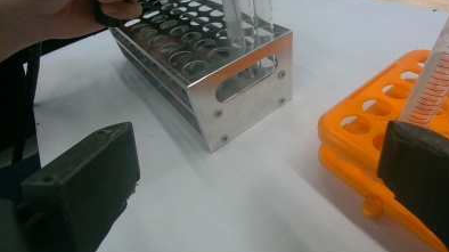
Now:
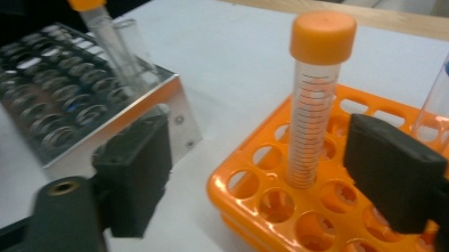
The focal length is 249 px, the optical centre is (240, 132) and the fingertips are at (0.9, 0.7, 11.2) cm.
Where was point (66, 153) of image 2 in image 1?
[203, 78]
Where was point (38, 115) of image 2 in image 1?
[172, 51]
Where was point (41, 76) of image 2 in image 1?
[166, 24]
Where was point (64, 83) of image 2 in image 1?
[187, 31]
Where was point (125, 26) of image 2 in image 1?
out of view
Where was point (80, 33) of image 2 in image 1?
out of view
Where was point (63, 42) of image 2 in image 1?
[174, 1]
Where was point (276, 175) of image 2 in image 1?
[387, 120]
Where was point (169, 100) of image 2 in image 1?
[280, 53]
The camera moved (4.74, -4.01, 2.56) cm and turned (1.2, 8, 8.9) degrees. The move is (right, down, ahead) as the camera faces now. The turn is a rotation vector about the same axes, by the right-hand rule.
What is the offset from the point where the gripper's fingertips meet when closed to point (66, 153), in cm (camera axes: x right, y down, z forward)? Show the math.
In image 1: (203, 78)
Lens distortion: small
Without the rotation = (203, 78) rotated by (-1.2, -8, -8.9) degrees = (159, 91)
Shift in x = 159 - 66 = 93 px
Pixels from centre = 159 - 240 = -81 px
Depth = (focal length × move right - pixels from centre × move ahead) / shift = (249 × 4.74 - (-81) × 2.56) / 93 = (1180.26 - (-207.36)) / 93 = 1387.62 / 93 = 14.9 cm
Right of the camera = (x - centre x) × depth / focal length = (66 - 240) × 14.9 / 249 = -10.4 cm
Down from the camera = (y - centre y) × depth / focal length = (153 - 132) × 14.9 / 249 = 1.3 cm
From the fingertips = (right, down, depth) - fingertips = (-10.4, 1.3, 14.9) - (0.9, 0.7, 11.2) = (-11.3, 0.6, 3.7) cm
Between the fingers? no
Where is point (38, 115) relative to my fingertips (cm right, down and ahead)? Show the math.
In image 1: (172, 51)
Lens distortion: small
Without the rotation = (172, 51) rotated by (-1.2, -8, -8.9) degrees = (121, 67)
Shift in x = 121 - 38 = 83 px
Pixels from centre = 121 - 240 = -119 px
Depth = (focal length × move right - pixels from centre × move ahead) / shift = (249 × 4.74 - (-119) × 2.56) / 83 = (1180.26 - (-304.64)) / 83 = 1484.9 / 83 = 17.9 cm
Right of the camera ≈ -14.7 cm
Down from the camera ≈ -1.2 cm
From the fingertips = (right, down, depth) - fingertips = (-14.7, -1.2, 17.9) - (0.9, 0.7, 11.2) = (-15.6, -1.9, 6.7) cm
Between the fingers? no
